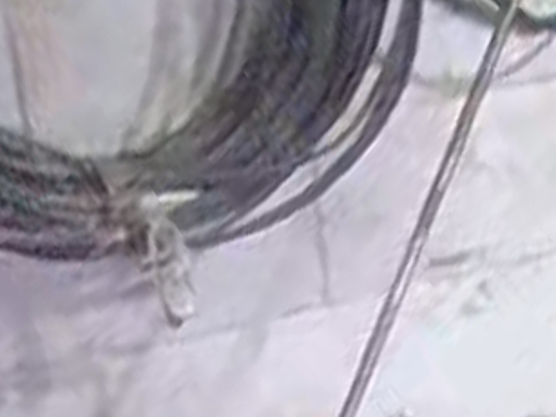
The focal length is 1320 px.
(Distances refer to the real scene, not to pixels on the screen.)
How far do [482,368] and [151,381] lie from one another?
37.7 centimetres

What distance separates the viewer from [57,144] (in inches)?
54.02

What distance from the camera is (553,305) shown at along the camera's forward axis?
1460mm

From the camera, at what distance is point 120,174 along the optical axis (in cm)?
112.4

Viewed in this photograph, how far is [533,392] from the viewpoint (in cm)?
148.3

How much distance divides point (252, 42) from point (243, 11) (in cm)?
3.1

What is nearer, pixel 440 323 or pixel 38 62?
pixel 38 62

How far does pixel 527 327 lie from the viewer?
1.455m

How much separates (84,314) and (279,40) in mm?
317

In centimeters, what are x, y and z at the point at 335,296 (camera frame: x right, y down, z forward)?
(5.8, 8.8, 131.9)

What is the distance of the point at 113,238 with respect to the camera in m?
1.180

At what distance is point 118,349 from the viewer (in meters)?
1.298

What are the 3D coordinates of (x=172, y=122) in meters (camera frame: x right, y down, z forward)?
(-0.100, -0.082, 1.267)

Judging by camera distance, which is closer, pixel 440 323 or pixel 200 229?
pixel 200 229

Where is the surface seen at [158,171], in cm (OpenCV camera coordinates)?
(-10.3, -3.2, 115.2)

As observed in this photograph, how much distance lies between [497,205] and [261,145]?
313 millimetres

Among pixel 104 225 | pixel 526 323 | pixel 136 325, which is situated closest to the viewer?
pixel 104 225

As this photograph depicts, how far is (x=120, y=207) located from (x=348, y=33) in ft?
0.890

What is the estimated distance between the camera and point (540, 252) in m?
1.436

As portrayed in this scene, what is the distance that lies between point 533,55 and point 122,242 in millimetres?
471

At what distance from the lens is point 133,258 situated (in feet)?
3.966

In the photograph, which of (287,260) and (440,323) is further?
(440,323)

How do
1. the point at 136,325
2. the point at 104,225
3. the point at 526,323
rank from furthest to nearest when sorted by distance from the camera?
the point at 526,323
the point at 136,325
the point at 104,225
